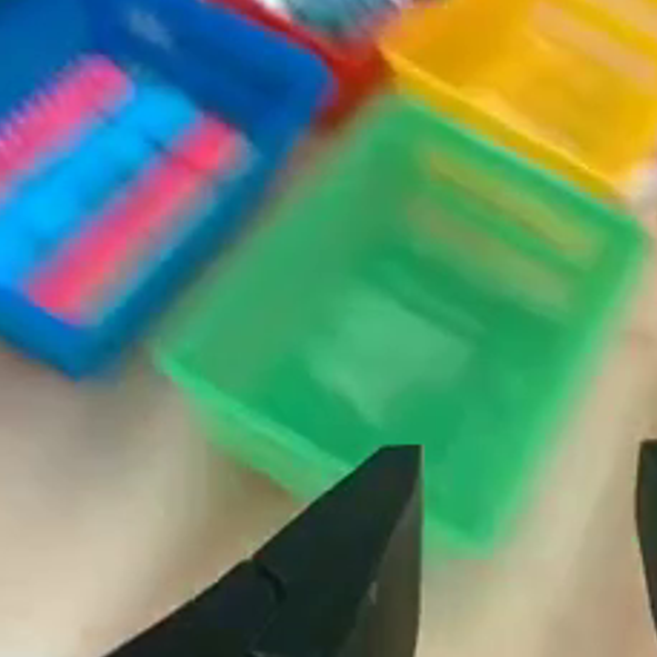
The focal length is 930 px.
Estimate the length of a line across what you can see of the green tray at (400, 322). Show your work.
True size ≈ 12.3 cm
Edges: (245, 241), (566, 409)
Size in the image = √((566 − 245)² + (409 − 241)²) = 362 px
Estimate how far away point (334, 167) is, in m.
0.34
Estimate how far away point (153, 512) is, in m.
0.30
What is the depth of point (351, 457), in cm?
32.8
